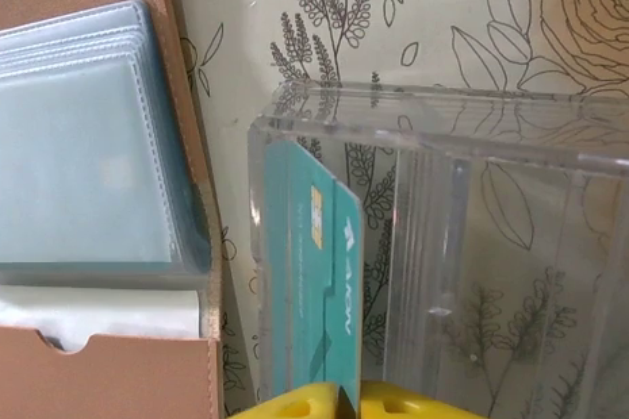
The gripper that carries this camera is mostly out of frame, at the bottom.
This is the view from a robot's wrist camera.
Lining my fingers up with the box near (513, 233) takes a sideways move of 3.8cm right.
Centering the claw on the teal credit card near (344, 287) means moving it 0.1cm left and 2.5cm up.
The teal credit card near (344, 287) appears at a camera distance of 8.4cm.
